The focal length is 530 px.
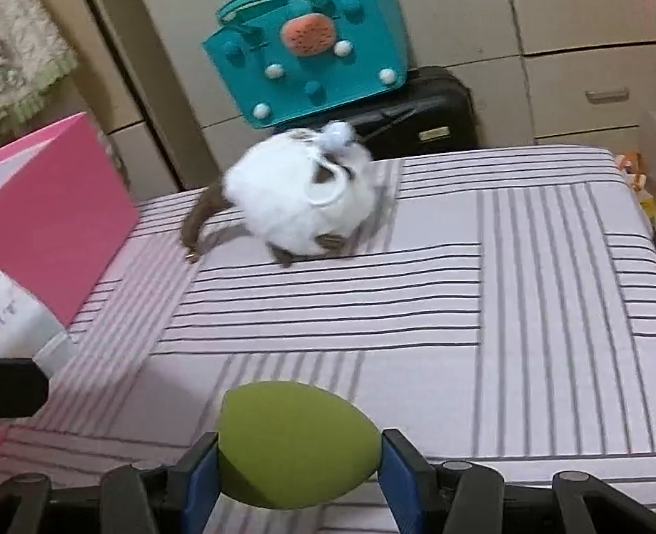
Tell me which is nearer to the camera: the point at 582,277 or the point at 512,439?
the point at 512,439

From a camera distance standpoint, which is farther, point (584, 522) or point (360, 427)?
point (360, 427)

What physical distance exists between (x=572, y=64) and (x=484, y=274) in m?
0.901

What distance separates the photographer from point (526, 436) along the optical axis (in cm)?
18.7

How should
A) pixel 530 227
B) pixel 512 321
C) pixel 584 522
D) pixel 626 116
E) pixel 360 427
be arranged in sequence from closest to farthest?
pixel 584 522
pixel 360 427
pixel 512 321
pixel 530 227
pixel 626 116

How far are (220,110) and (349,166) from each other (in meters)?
0.888

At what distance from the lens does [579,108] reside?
100.3 cm

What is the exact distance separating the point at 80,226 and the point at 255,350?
0.196 m

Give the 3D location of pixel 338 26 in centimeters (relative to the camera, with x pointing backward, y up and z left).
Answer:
(-79.4, 38.6, -2.1)

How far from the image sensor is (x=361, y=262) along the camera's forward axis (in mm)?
306

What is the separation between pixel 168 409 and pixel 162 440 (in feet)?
0.066

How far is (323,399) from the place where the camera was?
13.8 centimetres

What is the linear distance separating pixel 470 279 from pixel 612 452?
0.394 feet

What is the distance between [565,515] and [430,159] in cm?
33.6

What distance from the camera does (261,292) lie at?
1.018ft

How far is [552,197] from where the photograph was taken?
308 millimetres

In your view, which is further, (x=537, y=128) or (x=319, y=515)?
(x=537, y=128)

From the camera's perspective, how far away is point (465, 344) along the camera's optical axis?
0.766ft

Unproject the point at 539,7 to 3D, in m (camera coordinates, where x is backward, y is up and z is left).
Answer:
(-0.892, 0.511, -0.411)

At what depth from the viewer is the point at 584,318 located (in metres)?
0.225

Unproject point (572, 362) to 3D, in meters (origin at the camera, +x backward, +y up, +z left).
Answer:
(-0.208, -0.038, -0.105)

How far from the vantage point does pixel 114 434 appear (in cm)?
24.7

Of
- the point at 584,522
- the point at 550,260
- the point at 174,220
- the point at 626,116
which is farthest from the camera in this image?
the point at 626,116
